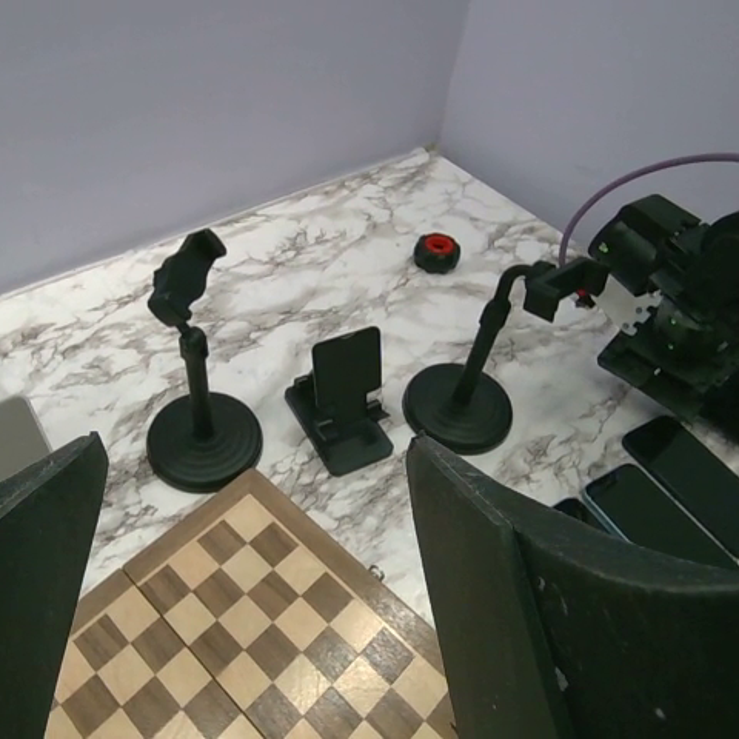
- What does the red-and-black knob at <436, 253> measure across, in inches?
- My estimate is 2.2 inches.
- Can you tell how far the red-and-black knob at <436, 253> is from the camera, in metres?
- The depth is 0.763 metres.
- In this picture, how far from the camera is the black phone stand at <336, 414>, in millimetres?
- The camera is 567 millimetres from the black phone stand at <336, 414>.
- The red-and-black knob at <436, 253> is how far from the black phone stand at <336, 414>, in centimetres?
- Looks like 31.1 centimetres.
